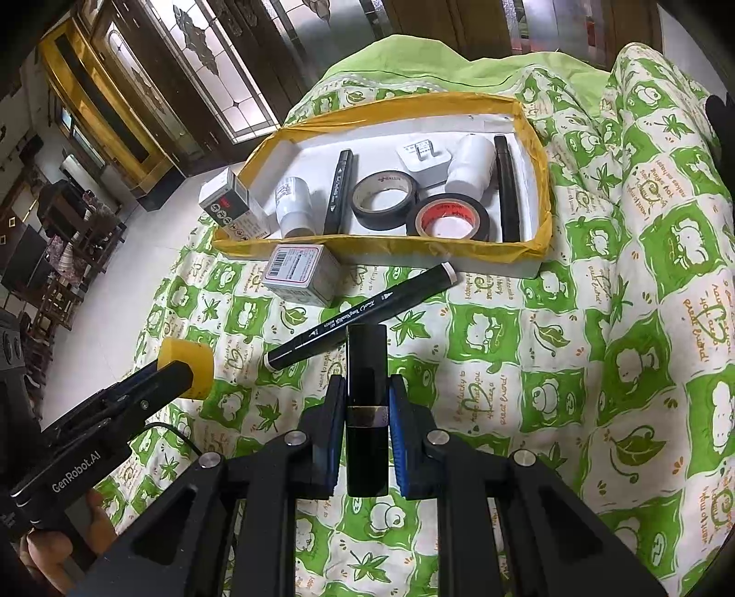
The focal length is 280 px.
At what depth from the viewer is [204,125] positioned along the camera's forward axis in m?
1.455

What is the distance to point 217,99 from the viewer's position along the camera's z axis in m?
1.224

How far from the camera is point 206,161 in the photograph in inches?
71.78

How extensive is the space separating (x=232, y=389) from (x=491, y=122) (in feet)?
1.155

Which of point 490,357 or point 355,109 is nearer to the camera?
point 490,357

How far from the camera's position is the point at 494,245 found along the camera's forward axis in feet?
0.488

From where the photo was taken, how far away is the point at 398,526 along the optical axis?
124 millimetres

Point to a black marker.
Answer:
(361, 317)

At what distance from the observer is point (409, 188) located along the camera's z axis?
21.6 cm

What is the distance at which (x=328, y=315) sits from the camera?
0.208m

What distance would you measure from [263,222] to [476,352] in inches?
9.01

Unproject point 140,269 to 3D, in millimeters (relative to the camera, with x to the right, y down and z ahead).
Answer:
(-1696, -297, 1602)

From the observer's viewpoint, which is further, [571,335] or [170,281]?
[170,281]

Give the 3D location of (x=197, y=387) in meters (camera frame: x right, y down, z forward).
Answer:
(-0.108, 0.050, 0.153)

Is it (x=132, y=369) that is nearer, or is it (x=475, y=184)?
(x=475, y=184)

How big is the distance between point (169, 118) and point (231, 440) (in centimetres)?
251.8

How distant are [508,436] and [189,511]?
0.152 meters

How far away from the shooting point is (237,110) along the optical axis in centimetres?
128.5

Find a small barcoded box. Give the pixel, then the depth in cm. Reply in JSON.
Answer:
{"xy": [301, 273], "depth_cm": 18.9}
